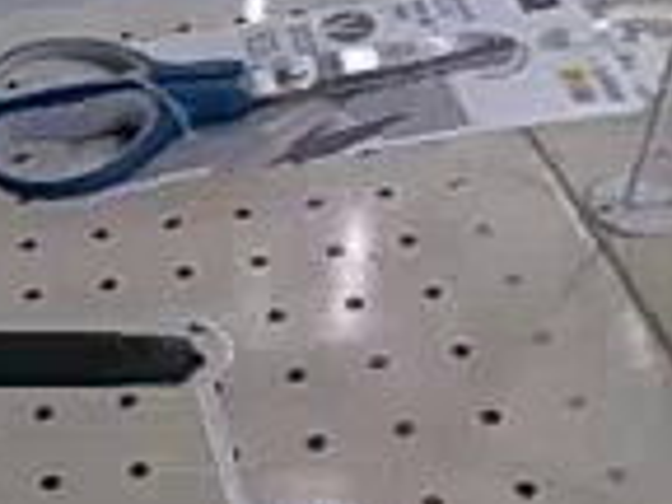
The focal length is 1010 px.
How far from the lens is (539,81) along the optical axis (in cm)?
33.4

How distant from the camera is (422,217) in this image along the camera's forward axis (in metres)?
0.41

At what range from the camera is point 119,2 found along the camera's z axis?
52.9 cm

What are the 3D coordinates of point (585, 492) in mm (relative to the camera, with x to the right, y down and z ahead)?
(74, 74, 324)

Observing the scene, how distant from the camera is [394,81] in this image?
0.33 meters

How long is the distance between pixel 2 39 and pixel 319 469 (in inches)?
11.80

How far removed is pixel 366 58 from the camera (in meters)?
0.34

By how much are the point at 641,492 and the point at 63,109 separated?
0.21 meters

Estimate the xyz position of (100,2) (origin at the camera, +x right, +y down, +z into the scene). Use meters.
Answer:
(-0.124, -0.131, 0.530)

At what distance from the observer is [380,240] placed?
40.2 centimetres

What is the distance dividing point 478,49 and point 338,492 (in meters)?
0.15

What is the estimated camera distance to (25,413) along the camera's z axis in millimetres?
327

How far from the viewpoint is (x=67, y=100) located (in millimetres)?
305

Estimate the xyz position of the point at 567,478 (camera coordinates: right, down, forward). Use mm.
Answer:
(69, 70, 327)

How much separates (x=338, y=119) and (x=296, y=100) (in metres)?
0.02

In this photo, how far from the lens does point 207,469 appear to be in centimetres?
31.7

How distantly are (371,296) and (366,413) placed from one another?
0.06 metres

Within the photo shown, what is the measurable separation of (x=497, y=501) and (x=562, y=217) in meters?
0.14
